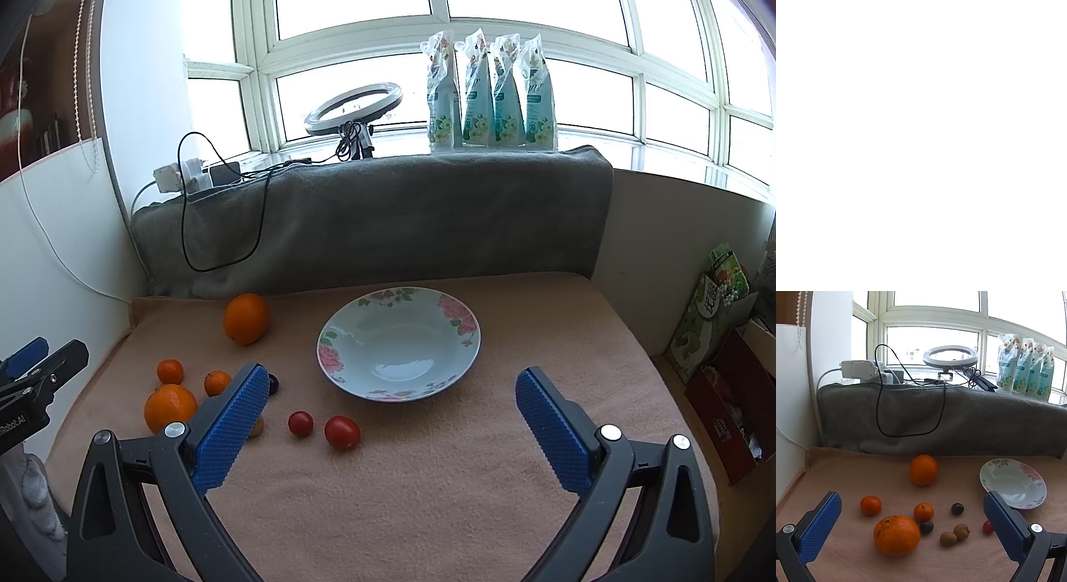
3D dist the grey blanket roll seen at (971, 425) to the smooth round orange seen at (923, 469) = 0.161 metres
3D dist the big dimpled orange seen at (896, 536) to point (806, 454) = 0.339 metres
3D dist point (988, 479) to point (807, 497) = 0.422 metres
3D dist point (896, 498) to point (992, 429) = 0.291 metres
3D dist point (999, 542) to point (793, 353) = 0.592 metres
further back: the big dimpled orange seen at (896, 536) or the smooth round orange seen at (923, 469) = The smooth round orange
